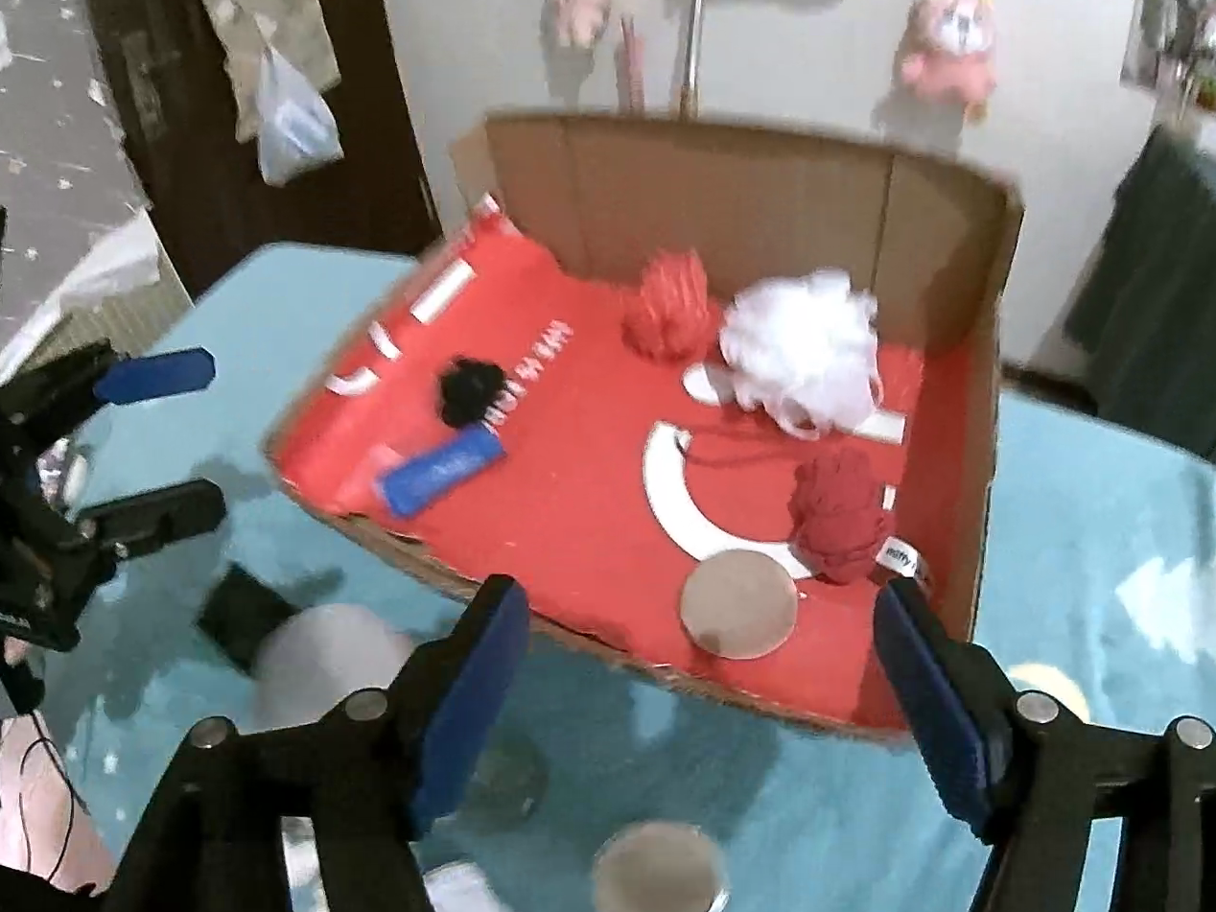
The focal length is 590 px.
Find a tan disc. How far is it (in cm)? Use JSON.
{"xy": [737, 603], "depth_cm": 26.4}
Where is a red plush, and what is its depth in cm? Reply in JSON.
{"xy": [842, 512], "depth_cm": 26.7}
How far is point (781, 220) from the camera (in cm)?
34.9
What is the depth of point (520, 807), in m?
0.210
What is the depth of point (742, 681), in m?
0.243
